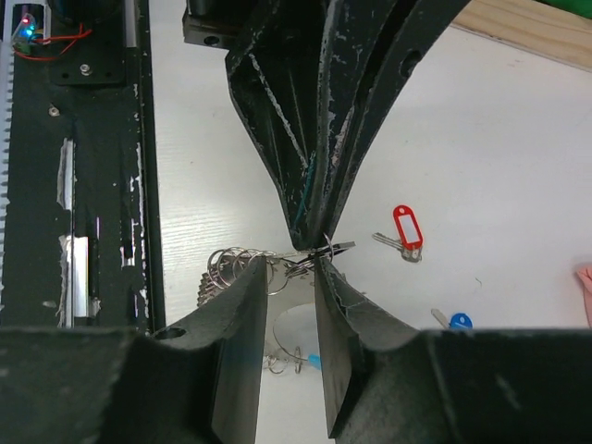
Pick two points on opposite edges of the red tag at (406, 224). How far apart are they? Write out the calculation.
Physical size: about 4.8 cm
Edges: (400, 205), (415, 249)
Size in the image = sqrt((415 - 400)^2 + (249 - 205)^2) = 46 px
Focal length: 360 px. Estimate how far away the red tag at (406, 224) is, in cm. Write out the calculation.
Depth = focal length * physical size / size in the image = 360 * 4.8 / 46 = 37.6 cm
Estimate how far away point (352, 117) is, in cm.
12.2
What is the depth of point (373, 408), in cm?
5.7
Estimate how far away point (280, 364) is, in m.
0.312
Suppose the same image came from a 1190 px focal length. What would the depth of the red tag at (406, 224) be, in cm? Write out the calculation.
Depth = focal length * physical size / size in the image = 1190 * 4.8 / 46 = 124.2 cm
